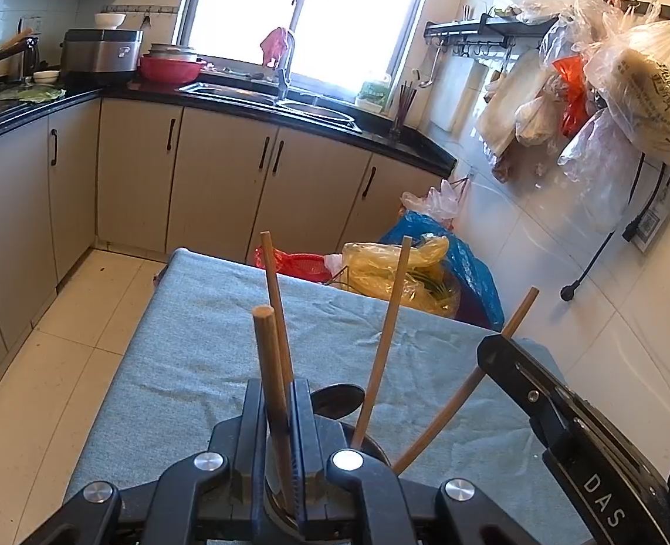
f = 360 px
(1) Tell me how far into the scene the spot at pixel (263, 206) sits, measured from the camera.
Solution: Its depth is about 1.41 m.
(2) Tell me how far into the scene the spot at pixel (166, 194) sits, measured from the camera.
Solution: Its depth is about 1.33 m.
(3) Tell me how far into the scene the spot at pixel (231, 177) sits, measured from the camera.
Solution: Its depth is about 1.32 m.
(4) Tell me how far into the scene the spot at pixel (222, 316) sits, measured from the camera.
Solution: Its depth is about 0.39 m.
